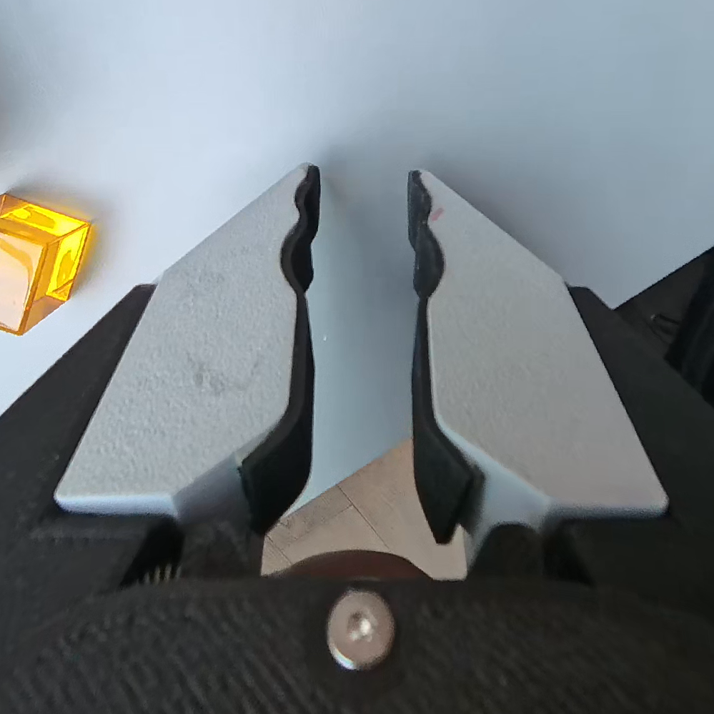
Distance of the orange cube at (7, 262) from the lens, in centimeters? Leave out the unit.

14

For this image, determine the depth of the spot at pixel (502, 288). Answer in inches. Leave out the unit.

4

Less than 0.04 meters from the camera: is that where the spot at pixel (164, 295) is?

No

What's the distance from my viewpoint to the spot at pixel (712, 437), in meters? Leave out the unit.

0.07

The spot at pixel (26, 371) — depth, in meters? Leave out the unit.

0.17

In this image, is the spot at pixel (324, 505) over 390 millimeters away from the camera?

No

